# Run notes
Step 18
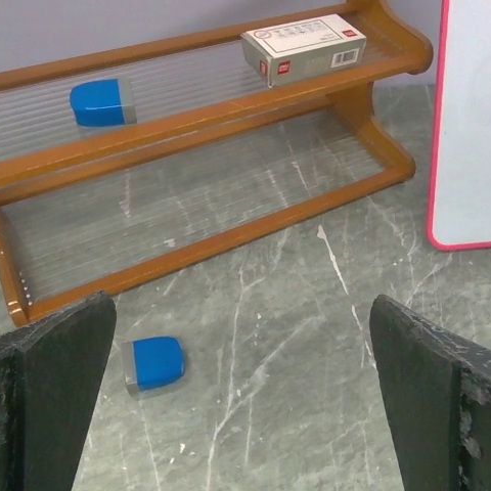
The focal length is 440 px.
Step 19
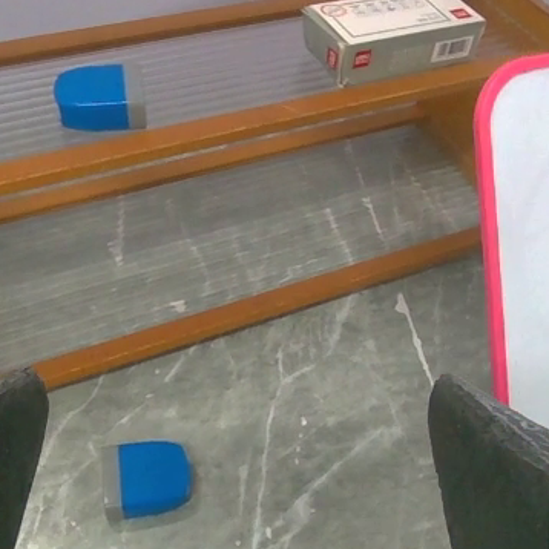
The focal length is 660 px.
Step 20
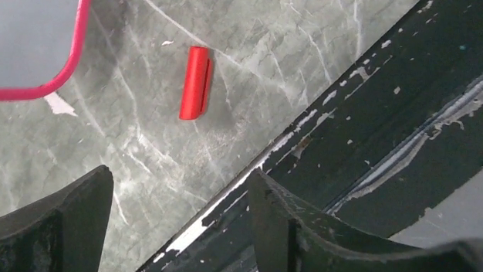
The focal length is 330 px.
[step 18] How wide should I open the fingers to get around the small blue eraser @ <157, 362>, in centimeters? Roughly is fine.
5 centimetres
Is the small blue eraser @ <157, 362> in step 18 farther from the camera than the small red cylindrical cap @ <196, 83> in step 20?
yes
